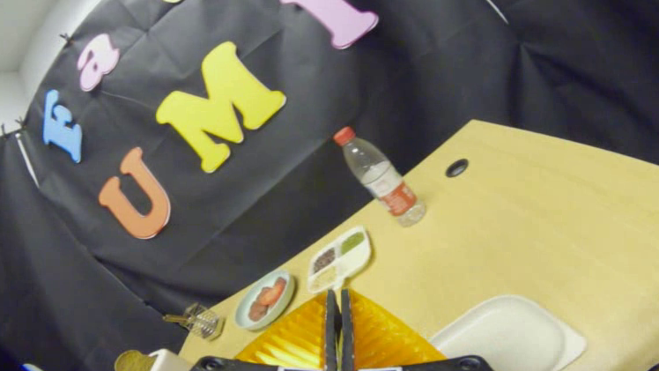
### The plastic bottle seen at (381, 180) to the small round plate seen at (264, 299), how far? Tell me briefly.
Best guess: 44.2 cm.

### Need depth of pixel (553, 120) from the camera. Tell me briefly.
About 75.2 cm.

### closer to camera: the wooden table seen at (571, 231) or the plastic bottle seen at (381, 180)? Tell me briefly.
That's the wooden table.

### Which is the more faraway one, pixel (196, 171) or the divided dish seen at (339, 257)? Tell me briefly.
I'd go with pixel (196, 171).

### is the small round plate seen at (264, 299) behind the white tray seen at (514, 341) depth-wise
Yes

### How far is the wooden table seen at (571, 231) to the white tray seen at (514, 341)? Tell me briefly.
16.6 cm

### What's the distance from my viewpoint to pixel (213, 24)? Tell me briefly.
I'd estimate 70.5 cm.

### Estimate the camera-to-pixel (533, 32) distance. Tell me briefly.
I'd say 54.9 cm.

